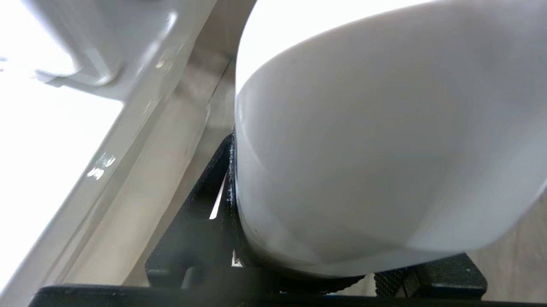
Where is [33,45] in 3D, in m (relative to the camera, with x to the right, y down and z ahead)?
(-0.130, -0.058, 0.146)

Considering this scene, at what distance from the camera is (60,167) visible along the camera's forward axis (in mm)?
188

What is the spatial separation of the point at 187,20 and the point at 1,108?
146mm

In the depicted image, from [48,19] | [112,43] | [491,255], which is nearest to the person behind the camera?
[48,19]

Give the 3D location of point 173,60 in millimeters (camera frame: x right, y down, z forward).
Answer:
(-84, -78, 228)

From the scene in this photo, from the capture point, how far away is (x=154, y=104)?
0.231 metres

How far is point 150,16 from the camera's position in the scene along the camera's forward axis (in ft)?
0.642

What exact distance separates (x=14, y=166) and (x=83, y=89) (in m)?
0.069

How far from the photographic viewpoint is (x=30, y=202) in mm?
182

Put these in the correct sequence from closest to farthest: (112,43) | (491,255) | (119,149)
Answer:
(112,43) → (119,149) → (491,255)

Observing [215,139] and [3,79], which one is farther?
[215,139]

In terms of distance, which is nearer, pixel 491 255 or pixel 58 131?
pixel 58 131

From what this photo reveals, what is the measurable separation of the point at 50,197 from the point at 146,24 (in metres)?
0.137

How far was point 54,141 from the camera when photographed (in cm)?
19.0

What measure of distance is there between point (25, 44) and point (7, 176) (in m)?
0.095

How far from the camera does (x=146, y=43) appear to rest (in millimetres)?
195

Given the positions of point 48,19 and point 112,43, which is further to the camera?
point 112,43

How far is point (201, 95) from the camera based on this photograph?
0.679 m

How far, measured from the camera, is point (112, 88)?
192 millimetres

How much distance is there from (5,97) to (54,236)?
0.104m

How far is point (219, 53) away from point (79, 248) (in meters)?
0.587

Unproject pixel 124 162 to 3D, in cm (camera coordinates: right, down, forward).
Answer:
(-12.4, 0.7, 22.6)

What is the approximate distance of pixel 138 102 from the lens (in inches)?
8.28
